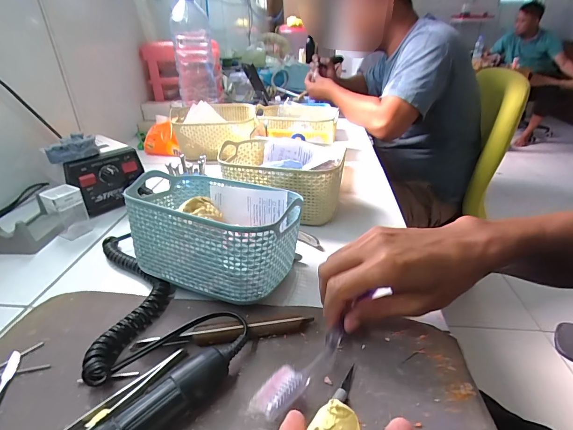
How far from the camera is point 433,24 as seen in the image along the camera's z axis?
85.7 cm

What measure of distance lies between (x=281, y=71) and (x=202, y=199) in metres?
1.19

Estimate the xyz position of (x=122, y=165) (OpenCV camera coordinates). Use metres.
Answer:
(-0.236, -0.071, 0.480)

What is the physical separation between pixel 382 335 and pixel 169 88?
2.642ft

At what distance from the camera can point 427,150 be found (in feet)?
3.29

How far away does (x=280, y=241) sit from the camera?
29.3cm

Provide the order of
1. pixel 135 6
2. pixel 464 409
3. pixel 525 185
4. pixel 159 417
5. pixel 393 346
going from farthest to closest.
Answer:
pixel 525 185, pixel 135 6, pixel 393 346, pixel 464 409, pixel 159 417

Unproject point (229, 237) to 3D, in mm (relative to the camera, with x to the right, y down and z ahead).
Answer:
(-46, 18, 267)

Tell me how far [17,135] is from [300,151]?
0.45 m

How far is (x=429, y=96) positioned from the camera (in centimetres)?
84.7

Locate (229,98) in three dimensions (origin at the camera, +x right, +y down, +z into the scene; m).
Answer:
(-0.189, -0.389, 1.110)

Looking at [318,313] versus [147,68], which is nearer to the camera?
[318,313]

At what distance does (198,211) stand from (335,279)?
0.551ft

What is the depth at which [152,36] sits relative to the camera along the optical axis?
859 mm

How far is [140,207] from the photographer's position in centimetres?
30.0

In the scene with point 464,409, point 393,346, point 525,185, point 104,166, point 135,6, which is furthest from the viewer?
point 525,185

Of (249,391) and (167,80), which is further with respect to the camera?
(167,80)

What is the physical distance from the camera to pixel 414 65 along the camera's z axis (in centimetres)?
82.7

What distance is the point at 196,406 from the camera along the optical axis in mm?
223

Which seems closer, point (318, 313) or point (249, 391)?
point (249, 391)

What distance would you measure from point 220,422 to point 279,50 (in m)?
2.09

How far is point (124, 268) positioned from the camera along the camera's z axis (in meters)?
0.37

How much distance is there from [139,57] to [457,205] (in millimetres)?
1016
